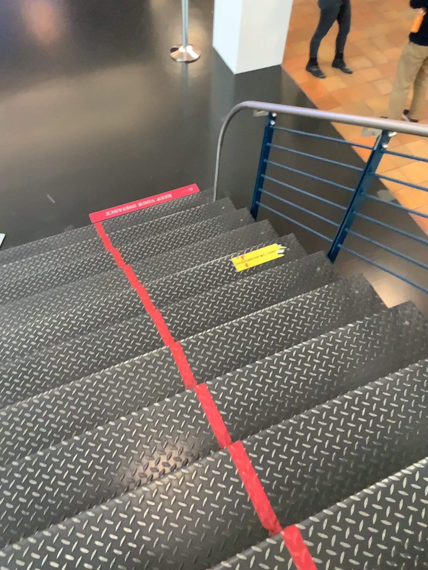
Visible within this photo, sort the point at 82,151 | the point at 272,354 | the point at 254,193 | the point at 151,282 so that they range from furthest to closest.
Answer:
the point at 82,151, the point at 254,193, the point at 151,282, the point at 272,354

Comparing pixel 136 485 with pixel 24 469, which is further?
pixel 24 469

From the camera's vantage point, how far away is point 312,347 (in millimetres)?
1985

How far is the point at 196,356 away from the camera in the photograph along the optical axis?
2080mm

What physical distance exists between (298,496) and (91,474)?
0.69m

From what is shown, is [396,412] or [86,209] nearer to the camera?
[396,412]

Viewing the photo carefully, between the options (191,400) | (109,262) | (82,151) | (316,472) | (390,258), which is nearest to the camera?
(316,472)

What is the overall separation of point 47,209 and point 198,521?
3.30 metres

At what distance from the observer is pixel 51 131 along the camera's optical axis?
15.3 ft

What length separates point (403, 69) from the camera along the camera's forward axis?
14.4 ft

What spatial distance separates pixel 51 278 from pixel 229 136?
237 cm

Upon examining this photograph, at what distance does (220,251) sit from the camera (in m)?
3.05

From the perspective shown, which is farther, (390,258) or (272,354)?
(390,258)

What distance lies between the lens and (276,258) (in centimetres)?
281

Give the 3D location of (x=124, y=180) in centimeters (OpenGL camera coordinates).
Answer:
(-81, 91, -434)

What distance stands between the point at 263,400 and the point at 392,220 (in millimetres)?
2831

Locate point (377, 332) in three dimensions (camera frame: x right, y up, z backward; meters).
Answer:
(0.71, -0.23, -2.04)

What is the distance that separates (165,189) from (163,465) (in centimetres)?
307

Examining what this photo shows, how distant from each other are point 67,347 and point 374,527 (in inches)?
62.7

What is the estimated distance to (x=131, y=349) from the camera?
2.23 m

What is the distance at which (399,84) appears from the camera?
4469 millimetres

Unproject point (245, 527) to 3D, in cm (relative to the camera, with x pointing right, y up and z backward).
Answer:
(10, -74, -141)

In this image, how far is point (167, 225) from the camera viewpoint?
3.57 meters
